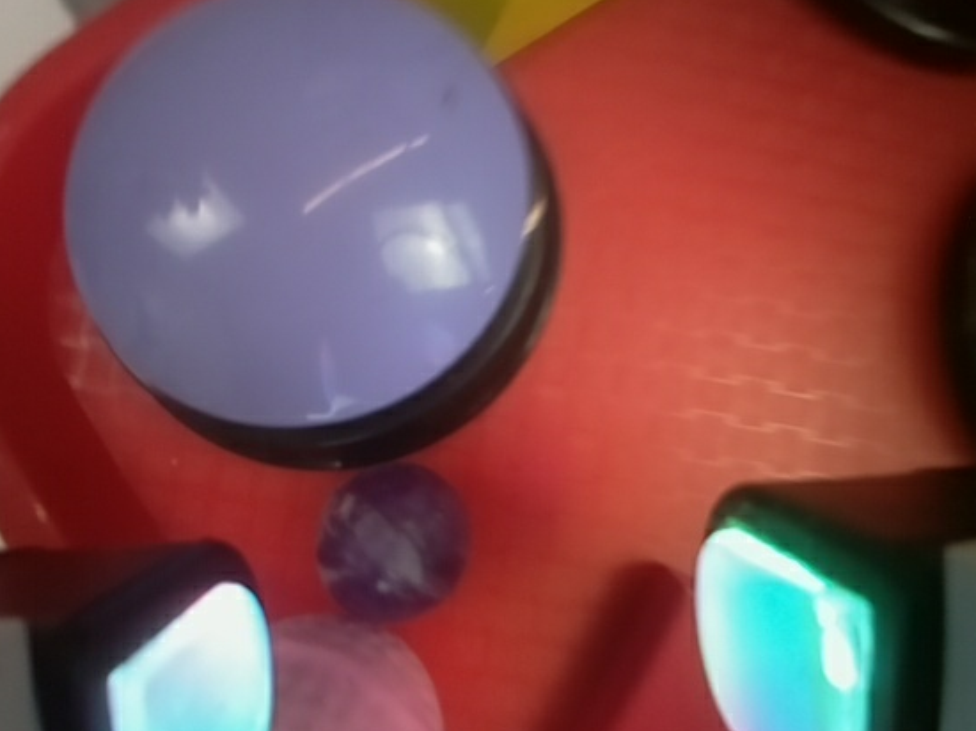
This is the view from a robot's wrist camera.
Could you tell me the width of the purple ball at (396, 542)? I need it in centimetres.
2.3
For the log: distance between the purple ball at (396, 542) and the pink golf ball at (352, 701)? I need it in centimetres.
2.3
